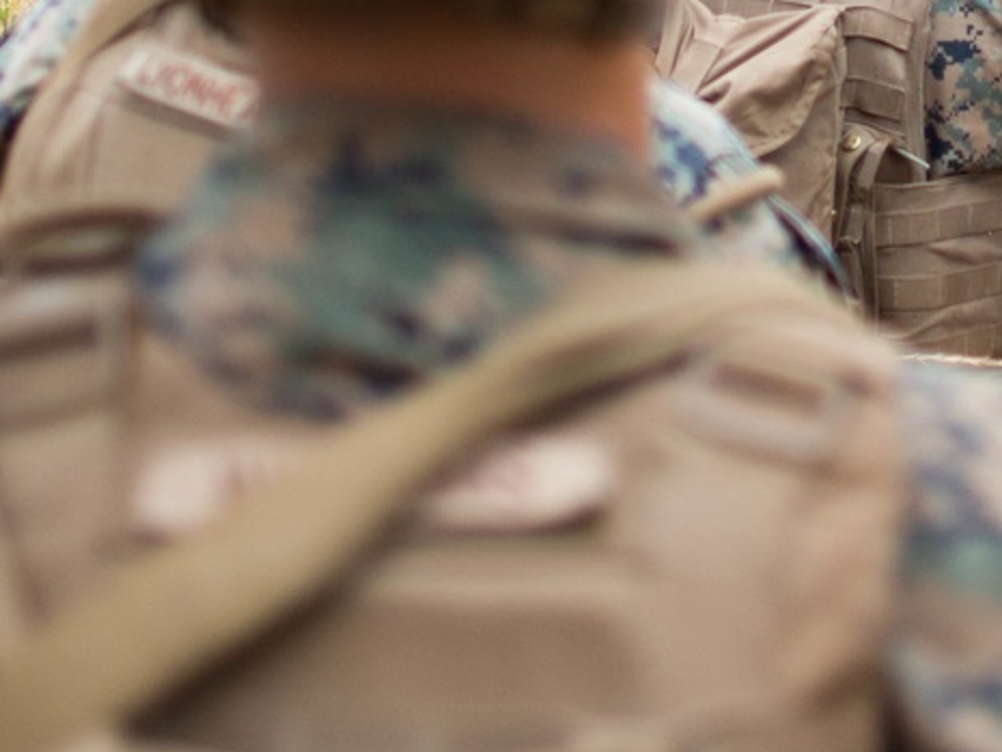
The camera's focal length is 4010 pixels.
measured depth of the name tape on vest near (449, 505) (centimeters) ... 134.3
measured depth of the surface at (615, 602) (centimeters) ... 132.9
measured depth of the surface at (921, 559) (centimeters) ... 136.8
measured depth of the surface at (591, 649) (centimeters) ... 132.7
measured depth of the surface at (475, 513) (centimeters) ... 134.1
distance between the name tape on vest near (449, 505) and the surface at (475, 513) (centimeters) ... 0.9
